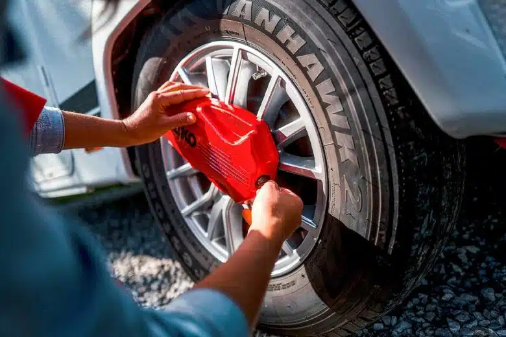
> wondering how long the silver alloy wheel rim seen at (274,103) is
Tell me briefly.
0.40m or so.
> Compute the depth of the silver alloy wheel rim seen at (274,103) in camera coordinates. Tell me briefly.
1.25m from the camera.
